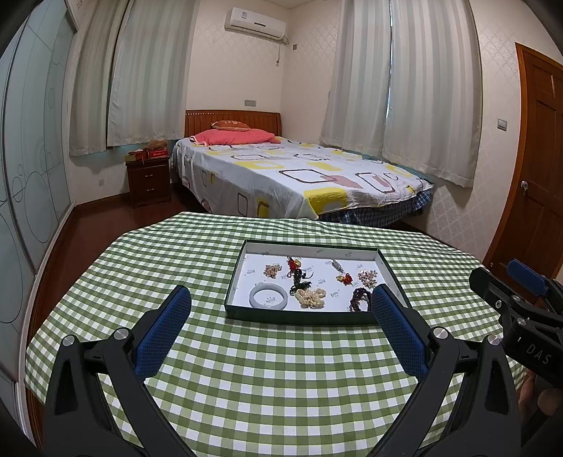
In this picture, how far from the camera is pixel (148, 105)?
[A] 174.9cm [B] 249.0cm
[A]
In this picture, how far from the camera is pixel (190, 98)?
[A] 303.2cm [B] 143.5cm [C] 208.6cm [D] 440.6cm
[C]
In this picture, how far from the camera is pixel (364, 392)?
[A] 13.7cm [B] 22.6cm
[B]
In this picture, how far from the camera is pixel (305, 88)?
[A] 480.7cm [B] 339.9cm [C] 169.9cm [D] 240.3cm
[D]
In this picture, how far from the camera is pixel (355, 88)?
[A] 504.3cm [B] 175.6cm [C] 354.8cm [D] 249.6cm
[B]
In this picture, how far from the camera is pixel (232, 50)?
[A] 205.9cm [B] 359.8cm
[A]
